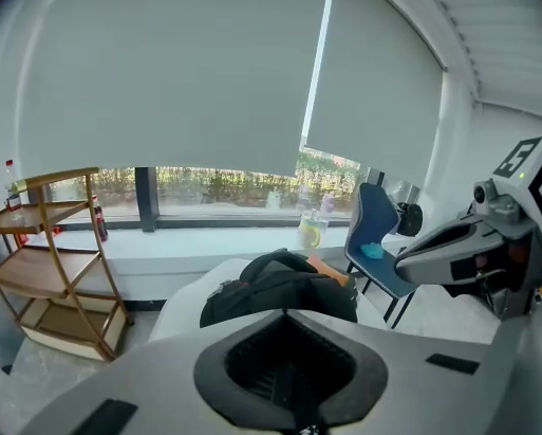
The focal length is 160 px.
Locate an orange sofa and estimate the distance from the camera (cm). I can't find the orange sofa in this picture.
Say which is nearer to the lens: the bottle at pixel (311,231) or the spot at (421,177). The bottle at pixel (311,231)
